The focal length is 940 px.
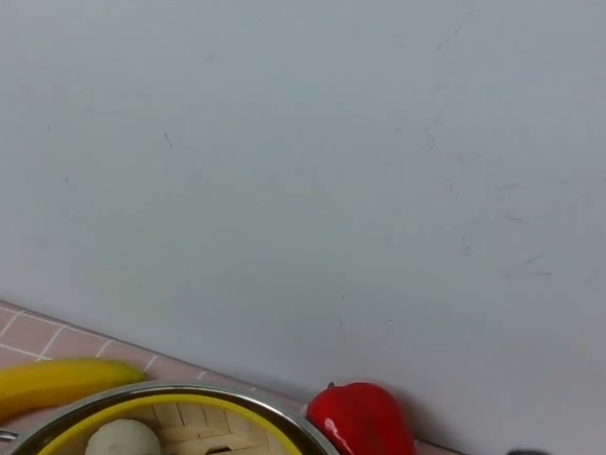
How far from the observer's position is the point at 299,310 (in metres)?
0.72

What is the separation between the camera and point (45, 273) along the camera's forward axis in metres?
0.83

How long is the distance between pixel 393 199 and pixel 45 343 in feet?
1.28

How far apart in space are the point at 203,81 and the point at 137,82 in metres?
0.05

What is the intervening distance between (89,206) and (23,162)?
61 mm

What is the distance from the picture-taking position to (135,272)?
774mm

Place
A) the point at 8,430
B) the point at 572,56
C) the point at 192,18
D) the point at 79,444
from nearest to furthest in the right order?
the point at 572,56 < the point at 192,18 < the point at 79,444 < the point at 8,430

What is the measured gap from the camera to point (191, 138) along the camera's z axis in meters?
0.65

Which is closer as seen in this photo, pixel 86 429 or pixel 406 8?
pixel 406 8

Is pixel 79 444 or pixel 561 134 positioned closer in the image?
pixel 561 134

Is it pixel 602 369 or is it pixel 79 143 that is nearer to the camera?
pixel 602 369

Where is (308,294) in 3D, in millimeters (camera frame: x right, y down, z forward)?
(4, 50, 703)

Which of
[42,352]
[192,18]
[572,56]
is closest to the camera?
[572,56]

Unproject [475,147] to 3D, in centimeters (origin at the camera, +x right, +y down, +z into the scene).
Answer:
(10.1, -4.7, 56.1)

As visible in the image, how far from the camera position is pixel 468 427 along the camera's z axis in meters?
0.72

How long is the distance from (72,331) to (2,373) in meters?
0.10

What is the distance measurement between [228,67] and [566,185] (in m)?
0.22

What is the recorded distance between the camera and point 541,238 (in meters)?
0.58

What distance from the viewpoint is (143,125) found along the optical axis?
26.12 inches

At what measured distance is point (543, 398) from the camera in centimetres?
66.6

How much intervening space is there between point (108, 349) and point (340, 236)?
0.29m

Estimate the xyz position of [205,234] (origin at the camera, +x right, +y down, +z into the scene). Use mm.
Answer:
(-72, 5, 706)

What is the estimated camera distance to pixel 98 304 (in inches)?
32.47
